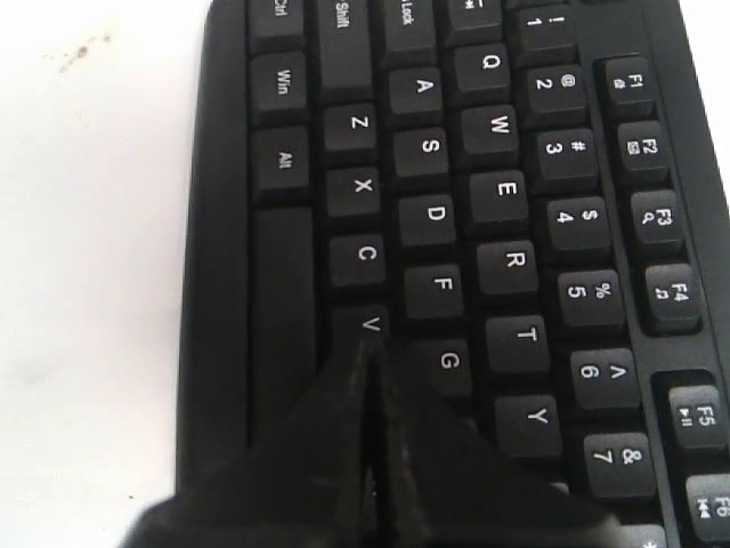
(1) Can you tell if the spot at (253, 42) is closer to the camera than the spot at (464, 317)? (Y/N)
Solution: N
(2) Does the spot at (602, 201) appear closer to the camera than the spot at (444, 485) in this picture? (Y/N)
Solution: N
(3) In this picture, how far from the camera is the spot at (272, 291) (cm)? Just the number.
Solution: 14.7
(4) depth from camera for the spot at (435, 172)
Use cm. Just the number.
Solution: 15.0
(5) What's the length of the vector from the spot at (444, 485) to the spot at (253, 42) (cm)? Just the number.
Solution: 14.5
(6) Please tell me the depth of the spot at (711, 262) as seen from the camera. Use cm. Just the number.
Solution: 14.0
